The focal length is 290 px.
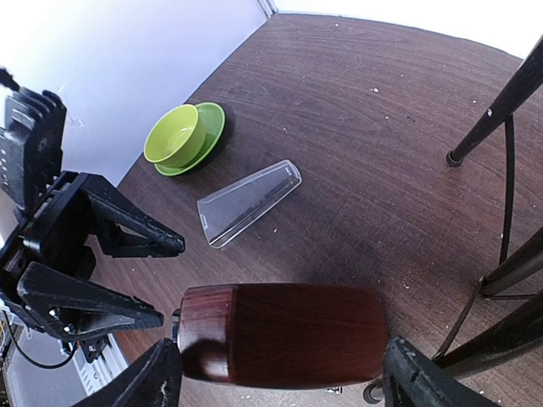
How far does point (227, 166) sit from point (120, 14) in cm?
38.2

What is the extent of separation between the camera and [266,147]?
0.401m

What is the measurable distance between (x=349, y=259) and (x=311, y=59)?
0.347 m

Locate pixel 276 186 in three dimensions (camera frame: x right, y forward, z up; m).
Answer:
(0.001, 0.363, 0.019)

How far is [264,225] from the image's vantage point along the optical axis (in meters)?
0.346

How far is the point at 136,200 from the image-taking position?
48.2 cm

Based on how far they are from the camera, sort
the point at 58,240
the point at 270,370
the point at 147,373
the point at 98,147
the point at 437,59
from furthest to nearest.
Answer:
the point at 98,147 > the point at 437,59 > the point at 58,240 > the point at 270,370 > the point at 147,373

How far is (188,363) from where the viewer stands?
92 mm

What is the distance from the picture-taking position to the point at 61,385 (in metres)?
0.367

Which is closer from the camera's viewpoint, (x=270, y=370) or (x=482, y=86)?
(x=270, y=370)

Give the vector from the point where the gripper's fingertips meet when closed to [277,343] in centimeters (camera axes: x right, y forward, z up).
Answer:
(-0.1, 0.7, 0.1)

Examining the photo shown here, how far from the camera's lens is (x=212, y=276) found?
34.4cm

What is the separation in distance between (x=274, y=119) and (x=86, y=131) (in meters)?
0.382

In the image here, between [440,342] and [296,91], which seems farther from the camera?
[296,91]

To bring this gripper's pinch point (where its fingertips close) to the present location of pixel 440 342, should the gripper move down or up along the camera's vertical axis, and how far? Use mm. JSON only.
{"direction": "down", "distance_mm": 73}

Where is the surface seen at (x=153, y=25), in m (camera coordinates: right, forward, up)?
(-0.247, 0.473, 0.356)

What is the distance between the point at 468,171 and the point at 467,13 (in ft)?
0.921

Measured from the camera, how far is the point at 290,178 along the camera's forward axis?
1.176 feet

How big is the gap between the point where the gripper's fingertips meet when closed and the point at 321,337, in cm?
2.5

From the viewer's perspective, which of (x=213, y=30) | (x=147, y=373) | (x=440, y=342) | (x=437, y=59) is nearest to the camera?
(x=147, y=373)

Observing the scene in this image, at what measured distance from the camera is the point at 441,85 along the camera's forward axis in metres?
0.325

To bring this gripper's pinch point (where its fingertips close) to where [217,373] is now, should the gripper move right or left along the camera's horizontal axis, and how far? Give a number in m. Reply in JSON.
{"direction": "left", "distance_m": 0.022}

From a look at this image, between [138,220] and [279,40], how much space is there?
50.5 cm

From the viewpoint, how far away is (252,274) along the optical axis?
1.060ft

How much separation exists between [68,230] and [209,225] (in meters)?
0.235

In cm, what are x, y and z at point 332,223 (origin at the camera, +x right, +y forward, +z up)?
(6.2, 31.0, -2.4)

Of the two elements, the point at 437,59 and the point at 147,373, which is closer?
the point at 147,373
